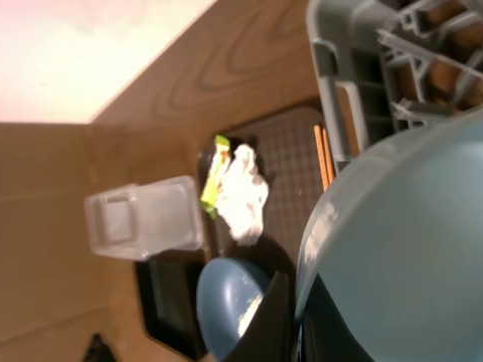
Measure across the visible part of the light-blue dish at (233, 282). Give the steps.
Actual size ≈ 8.4 cm
Edge pixels: (198, 291), (243, 316)
Size in pixels = sqrt((243 - 198)^2 + (316 - 291)^2) = 51 px
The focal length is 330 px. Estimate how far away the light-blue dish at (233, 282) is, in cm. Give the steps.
Distance from the camera = focal length * actual size / size in pixels = 330 * 8.4 / 51 = 54.4 cm
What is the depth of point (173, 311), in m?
0.734
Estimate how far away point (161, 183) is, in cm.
68.9
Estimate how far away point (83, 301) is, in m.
1.016
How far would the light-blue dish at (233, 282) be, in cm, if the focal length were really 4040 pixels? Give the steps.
Distance from the camera = focal length * actual size / size in pixels = 4040 * 8.4 / 51 = 665.4 cm
